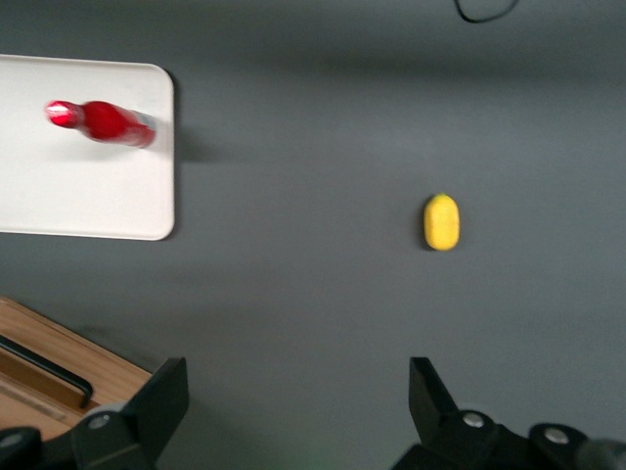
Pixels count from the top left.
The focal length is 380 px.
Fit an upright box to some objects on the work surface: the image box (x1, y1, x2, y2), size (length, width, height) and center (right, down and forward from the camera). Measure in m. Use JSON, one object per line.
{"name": "yellow oval object", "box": [424, 194, 460, 251], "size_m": [0.081, 0.048, 0.048], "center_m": [0.195, -0.022, 0.581]}

